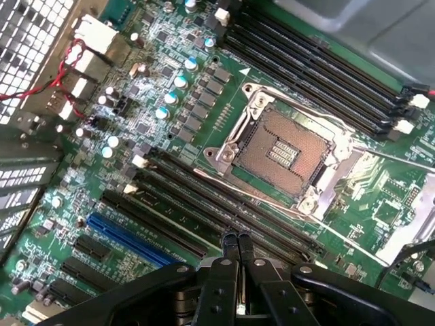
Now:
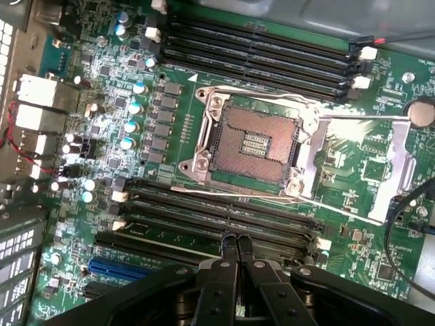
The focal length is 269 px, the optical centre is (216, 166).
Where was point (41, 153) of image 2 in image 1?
[76, 95]
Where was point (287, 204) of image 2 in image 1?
[295, 220]
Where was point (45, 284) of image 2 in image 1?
[39, 223]
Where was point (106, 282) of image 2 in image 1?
[98, 239]
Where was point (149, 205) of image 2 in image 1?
[164, 179]
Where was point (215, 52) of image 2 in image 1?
[273, 53]
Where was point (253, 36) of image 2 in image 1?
[314, 49]
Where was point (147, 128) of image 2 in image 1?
[185, 104]
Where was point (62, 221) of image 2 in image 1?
[74, 168]
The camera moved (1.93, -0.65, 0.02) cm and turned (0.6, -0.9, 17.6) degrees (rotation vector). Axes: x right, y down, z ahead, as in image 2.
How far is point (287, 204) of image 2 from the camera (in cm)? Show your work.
Match in image 1: (295, 220)
Lens distortion: small
With the camera's turn undone = (295, 220) rotated by (-0.6, 0.9, -17.6) degrees = (313, 196)
Disparity in x = 313 − 287 = 26 px
Pixels from centre = 313 − 216 = 97 px
Depth = (focal length × move right − pixels from centre × move ahead) ÷ disparity = (269 × 1.93 − 97 × 0.02) ÷ 26 = (519.17 − 1.94) ÷ 26 = 517.23 ÷ 26 = 19.9 cm
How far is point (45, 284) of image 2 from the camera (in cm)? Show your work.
Match in image 1: (39, 223)
Lens distortion: small
With the camera's turn undone = (39, 223) rotated by (-0.6, 0.9, -17.6) degrees = (70, 275)
Disparity in x = 70 − 45 = 25 px
Pixels from centre = 70 − 216 = -146 px
Depth = (focal length × move right − pixels from centre × move ahead) ÷ disparity = (269 × 1.93 − (-146) × 0.02) ÷ 25 = (519.17 − (-2.92)) ÷ 25 = 522.09 ÷ 25 = 20.9 cm
